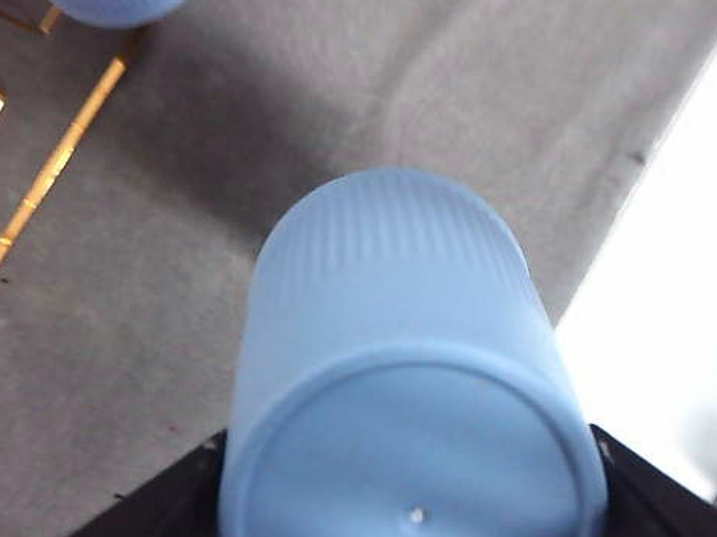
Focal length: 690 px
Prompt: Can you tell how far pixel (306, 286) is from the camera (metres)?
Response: 0.118 metres

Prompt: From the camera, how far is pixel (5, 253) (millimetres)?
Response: 364 millimetres

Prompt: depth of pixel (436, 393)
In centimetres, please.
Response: 9.3 centimetres

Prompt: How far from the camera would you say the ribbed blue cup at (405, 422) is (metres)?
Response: 0.095 metres

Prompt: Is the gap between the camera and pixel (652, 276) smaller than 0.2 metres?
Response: No

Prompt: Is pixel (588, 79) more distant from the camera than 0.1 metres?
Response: Yes

